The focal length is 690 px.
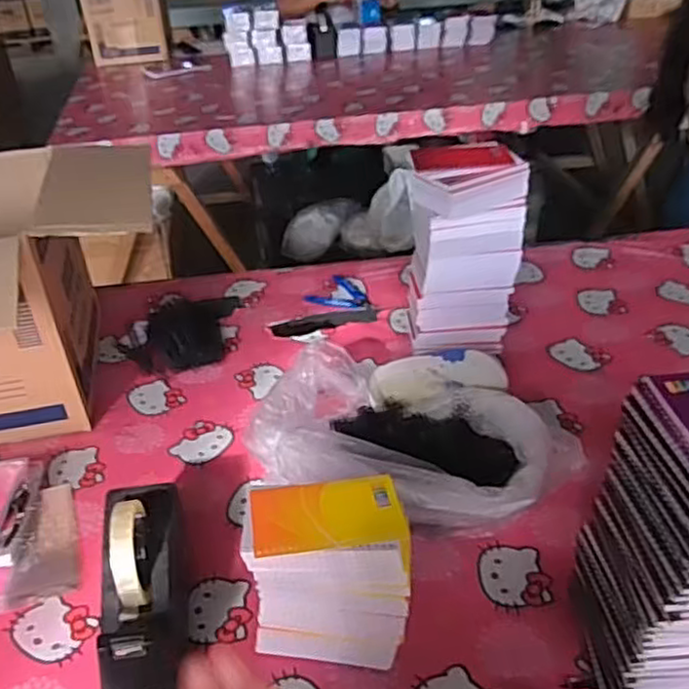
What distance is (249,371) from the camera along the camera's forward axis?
1.06 meters

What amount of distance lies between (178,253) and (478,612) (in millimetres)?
2094

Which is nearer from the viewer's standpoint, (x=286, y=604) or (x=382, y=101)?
(x=286, y=604)

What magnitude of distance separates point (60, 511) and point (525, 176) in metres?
0.75

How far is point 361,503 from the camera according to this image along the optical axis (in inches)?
23.72

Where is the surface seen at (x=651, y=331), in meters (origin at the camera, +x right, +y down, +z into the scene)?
(0.484, -0.016, 1.131)

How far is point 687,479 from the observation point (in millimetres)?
494

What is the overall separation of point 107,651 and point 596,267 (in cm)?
107.3

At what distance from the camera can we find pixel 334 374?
0.93 m

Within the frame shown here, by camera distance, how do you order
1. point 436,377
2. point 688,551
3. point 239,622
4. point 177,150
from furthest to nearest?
1. point 177,150
2. point 436,377
3. point 239,622
4. point 688,551

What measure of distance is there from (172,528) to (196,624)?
10.3cm

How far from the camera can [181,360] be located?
1058 millimetres

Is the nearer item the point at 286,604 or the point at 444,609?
the point at 286,604

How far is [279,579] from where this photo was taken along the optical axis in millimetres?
583

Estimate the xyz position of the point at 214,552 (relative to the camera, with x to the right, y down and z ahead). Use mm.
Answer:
(-151, 241, 773)

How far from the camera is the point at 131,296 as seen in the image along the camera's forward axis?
1.26 metres

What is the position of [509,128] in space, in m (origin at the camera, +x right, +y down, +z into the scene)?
(0.513, -0.675, 2.282)

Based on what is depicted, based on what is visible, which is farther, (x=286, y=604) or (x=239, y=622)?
(x=239, y=622)

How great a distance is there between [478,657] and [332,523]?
22.2cm

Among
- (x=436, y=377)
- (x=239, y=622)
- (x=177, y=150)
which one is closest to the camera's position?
(x=239, y=622)

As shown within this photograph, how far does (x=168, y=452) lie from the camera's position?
0.91 m

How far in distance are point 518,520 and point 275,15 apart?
244.7cm

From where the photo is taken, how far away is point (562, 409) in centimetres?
97.9
